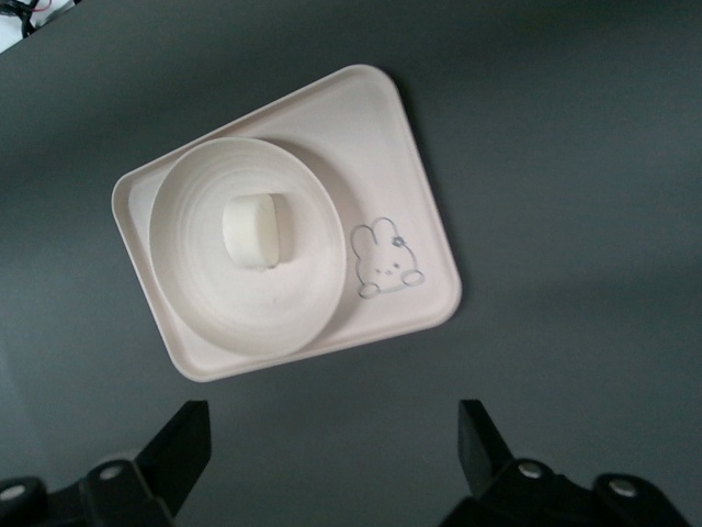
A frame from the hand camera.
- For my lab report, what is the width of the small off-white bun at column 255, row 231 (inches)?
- 1.8 in
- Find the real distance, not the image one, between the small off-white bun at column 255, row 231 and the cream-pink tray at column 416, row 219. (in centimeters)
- 13.2 cm
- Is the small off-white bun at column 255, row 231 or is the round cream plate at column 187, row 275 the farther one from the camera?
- the round cream plate
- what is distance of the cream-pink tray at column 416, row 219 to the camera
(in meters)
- 0.340 m
